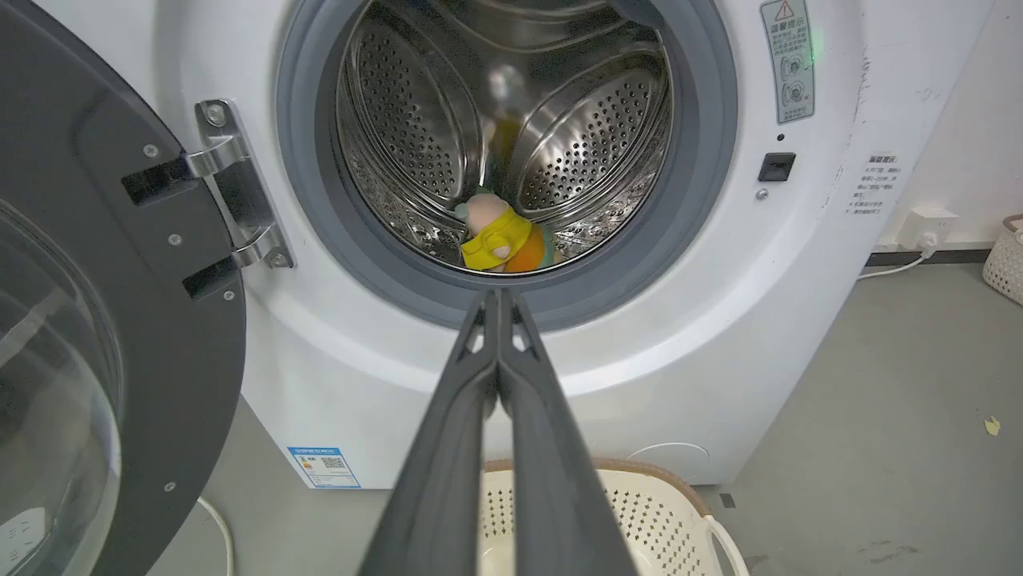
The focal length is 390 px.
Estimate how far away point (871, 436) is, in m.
0.615
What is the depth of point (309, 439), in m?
0.489
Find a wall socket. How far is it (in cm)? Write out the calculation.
Location: (929, 218)
Edges: (915, 249), (937, 207)
Span in the image = sqrt((937 - 915)**2 + (249 - 207)**2) = 47 px
Real span ~ 10.9 cm
Depth = focal length * real span / span in the image = 390 * 10.9 / 47 = 90.4 cm
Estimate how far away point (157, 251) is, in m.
0.249
